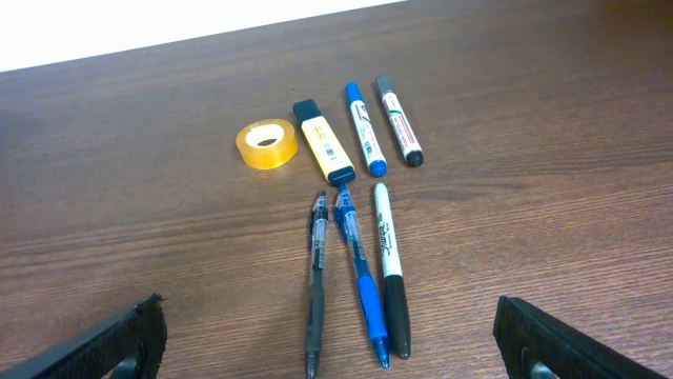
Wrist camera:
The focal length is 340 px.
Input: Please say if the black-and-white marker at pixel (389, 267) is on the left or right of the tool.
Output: Right.
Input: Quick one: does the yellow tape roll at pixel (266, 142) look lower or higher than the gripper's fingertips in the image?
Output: Higher.
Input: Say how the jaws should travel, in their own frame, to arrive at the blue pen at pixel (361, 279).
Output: 18 millimeters right / 78 millimeters down / 110 millimeters forward.
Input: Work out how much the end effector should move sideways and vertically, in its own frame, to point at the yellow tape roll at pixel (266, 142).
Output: 66 millimeters left / 25 millimeters down.
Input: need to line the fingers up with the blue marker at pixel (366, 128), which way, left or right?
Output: Right.
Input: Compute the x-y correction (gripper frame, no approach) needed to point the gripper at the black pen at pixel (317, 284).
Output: 12 millimeters left / 84 millimeters down.
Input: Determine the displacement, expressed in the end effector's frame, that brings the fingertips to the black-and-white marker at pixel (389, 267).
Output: 37 millimeters right / 72 millimeters down / 114 millimeters forward.
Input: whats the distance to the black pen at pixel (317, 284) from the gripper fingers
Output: About 140 millimeters.
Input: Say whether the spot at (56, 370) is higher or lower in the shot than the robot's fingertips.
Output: Lower.
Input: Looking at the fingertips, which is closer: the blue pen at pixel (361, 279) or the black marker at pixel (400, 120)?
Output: The blue pen.
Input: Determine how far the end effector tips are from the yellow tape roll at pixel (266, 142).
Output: About 254 millimeters.
